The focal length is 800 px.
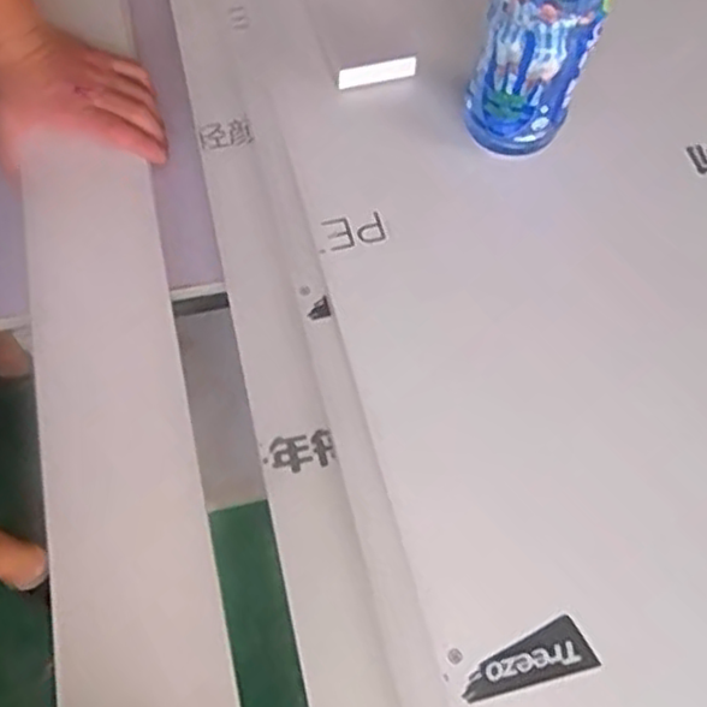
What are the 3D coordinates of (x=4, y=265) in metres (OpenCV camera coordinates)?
(-0.325, -0.082, 0.727)

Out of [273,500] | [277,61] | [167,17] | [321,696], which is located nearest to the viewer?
[321,696]

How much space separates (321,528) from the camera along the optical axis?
0.513 m

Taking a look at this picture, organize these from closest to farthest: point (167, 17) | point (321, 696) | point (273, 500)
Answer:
point (321, 696) → point (273, 500) → point (167, 17)

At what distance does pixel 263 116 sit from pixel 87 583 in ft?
1.172

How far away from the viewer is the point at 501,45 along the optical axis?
0.490m

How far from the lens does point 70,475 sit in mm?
523

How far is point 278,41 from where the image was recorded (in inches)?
23.81

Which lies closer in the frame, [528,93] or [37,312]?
[528,93]

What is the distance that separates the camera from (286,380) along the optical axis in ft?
1.790

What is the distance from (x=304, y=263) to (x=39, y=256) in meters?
0.204

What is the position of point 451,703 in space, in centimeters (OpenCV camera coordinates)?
(5.0, 17.9, 42.4)

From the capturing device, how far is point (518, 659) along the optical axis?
1.417ft

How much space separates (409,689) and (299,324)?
234mm

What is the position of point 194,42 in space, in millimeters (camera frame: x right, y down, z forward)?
(-140, -273, 685)

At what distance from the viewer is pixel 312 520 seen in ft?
1.689

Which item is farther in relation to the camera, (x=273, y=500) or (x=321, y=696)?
(x=273, y=500)

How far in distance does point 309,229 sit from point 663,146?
0.886 feet

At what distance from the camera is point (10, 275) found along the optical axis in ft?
2.387

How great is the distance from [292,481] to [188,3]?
0.461m

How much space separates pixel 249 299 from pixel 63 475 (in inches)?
6.80

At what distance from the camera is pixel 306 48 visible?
60.2 cm
